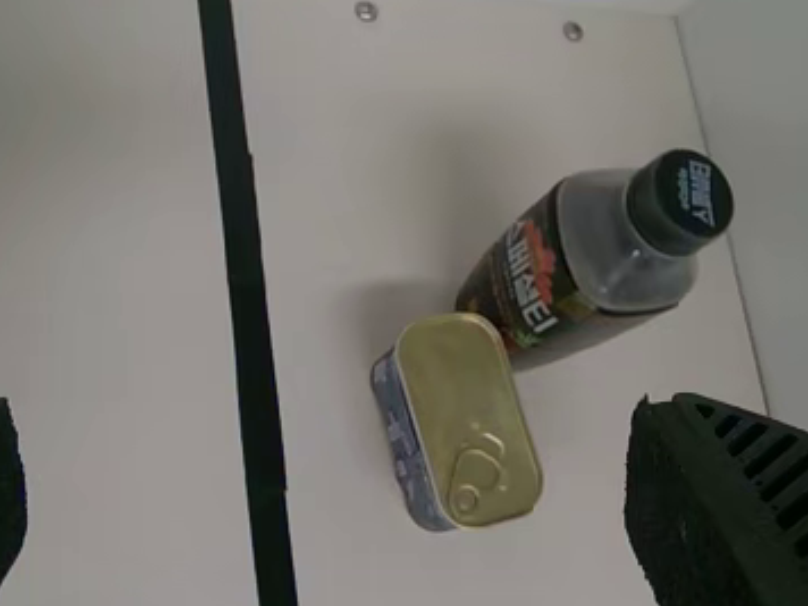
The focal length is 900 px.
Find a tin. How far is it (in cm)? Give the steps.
Pixel: (468, 416)
Edge pixels: (423, 321), (484, 526)
Apparent size = sqrt((484 - 423)**2 + (526 - 321)**2) = 214 px
True size ~ 9.9 cm
Depth = focal length * true size / apparent size = 900 * 9.9 / 214 = 41.6 cm
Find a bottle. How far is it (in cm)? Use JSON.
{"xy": [582, 275], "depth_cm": 37.2}
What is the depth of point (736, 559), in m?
0.082
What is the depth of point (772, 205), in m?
0.538
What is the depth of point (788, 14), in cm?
51.7
